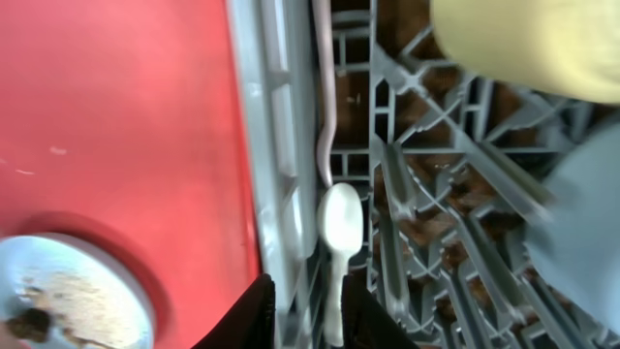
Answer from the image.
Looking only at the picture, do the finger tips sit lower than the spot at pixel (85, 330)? no
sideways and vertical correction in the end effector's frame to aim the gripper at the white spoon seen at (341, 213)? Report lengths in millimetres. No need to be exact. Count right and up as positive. (20, -27)
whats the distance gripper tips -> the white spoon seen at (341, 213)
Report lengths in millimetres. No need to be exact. 93
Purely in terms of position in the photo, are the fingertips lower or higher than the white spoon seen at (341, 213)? lower
